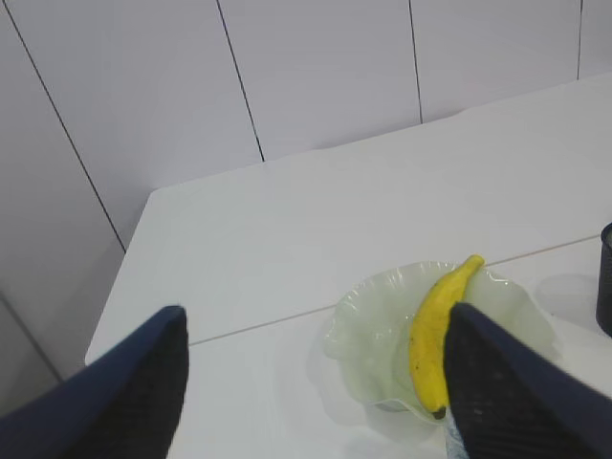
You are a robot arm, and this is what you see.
Q: I'm aiming for the banana: left or right from here?
A: Right
Q: Robot, how far forward along the gripper's pointing direction is the banana from your fingertips in cm? Roughly is fine.
A: 31 centimetres
